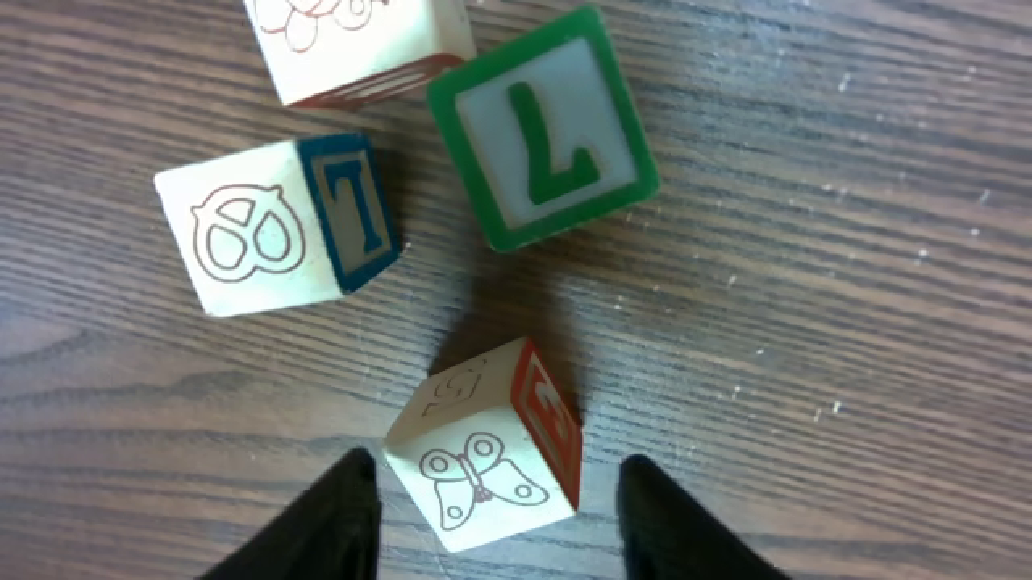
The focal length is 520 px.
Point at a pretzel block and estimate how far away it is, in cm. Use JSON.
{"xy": [257, 234], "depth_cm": 9.4}
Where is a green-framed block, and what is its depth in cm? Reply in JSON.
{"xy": [540, 131], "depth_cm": 8.0}
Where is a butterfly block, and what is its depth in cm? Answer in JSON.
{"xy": [482, 459], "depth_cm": 10.0}
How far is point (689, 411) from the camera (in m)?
0.123
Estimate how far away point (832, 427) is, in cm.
11.8
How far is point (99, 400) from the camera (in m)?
0.153
